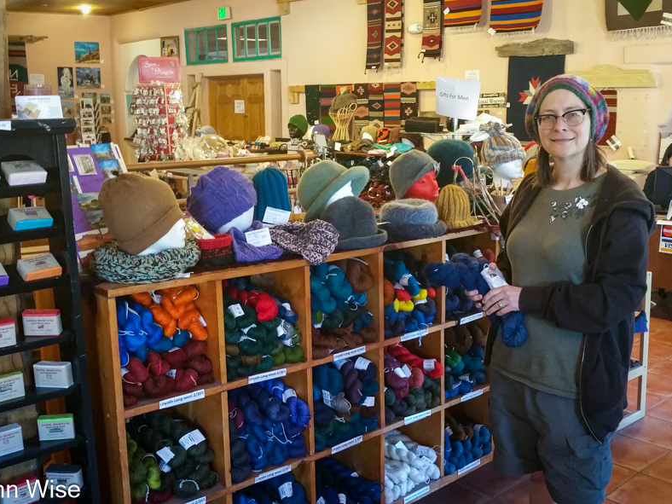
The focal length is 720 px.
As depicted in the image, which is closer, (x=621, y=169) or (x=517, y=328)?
(x=517, y=328)

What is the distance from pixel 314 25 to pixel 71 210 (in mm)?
7769

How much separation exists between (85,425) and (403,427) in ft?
4.91

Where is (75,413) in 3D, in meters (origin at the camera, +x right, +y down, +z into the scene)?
(-0.77, 0.47, 2.12)

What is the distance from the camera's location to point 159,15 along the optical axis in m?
11.7

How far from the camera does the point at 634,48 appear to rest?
6.16 meters

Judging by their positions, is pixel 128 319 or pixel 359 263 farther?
pixel 359 263

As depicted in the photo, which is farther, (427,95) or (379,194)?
(427,95)

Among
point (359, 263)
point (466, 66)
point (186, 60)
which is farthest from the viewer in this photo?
point (186, 60)

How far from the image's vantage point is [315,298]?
2531 mm

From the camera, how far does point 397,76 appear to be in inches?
332

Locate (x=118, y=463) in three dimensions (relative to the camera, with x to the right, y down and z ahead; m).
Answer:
(-0.64, 0.62, 2.11)

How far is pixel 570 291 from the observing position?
1.85 m

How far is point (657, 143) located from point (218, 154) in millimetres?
3841

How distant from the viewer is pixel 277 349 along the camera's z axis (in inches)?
94.9

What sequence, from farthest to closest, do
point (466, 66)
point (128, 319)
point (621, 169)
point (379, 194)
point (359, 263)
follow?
point (466, 66), point (621, 169), point (379, 194), point (359, 263), point (128, 319)

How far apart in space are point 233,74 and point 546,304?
9.35 metres

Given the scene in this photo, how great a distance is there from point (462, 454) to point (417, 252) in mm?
879

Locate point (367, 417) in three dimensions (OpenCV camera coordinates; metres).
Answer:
(0.12, 0.63, 2.73)

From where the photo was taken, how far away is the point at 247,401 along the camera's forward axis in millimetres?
2471

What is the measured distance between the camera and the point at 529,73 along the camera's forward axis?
7017 millimetres

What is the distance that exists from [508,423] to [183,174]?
4545mm

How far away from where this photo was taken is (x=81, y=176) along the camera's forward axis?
2.51m
